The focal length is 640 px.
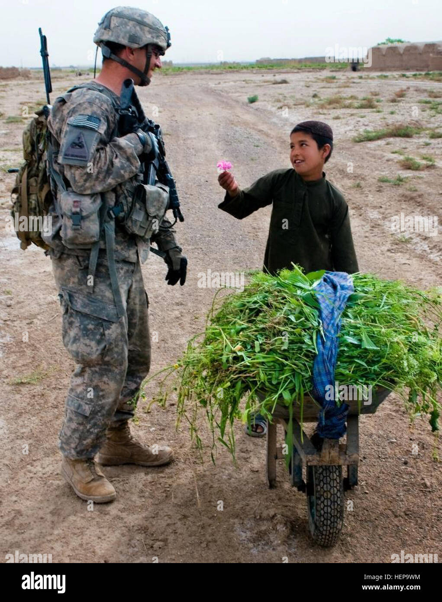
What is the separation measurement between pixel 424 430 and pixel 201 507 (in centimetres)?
162

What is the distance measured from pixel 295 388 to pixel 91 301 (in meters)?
1.18

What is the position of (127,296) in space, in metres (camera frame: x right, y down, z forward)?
(-0.52, -0.02, 3.51)

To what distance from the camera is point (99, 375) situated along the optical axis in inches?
133

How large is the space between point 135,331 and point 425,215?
613 cm

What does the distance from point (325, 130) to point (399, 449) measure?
2015 millimetres

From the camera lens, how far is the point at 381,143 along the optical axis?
1384 cm

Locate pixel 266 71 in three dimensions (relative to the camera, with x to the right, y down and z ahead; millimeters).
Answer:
(4003, -20226, 56031)

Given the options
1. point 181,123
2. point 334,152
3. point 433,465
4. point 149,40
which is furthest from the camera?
point 181,123

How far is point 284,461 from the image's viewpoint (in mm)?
3893

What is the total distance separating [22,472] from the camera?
379cm

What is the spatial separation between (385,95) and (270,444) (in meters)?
22.6

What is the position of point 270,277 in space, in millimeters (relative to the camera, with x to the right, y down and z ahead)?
(270, -126, 3453)

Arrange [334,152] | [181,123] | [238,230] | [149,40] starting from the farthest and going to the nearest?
[181,123], [334,152], [238,230], [149,40]

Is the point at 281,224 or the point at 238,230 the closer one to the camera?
the point at 281,224

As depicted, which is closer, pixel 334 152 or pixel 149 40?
pixel 149 40

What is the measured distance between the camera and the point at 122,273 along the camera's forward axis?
3381 mm

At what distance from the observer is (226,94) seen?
94.9ft

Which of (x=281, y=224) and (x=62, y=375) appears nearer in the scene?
(x=281, y=224)

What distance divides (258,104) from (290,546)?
2209cm

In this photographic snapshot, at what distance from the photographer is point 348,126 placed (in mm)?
16391

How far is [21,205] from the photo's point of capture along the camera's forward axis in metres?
3.30

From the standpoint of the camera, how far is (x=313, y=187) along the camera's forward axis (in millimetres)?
3883
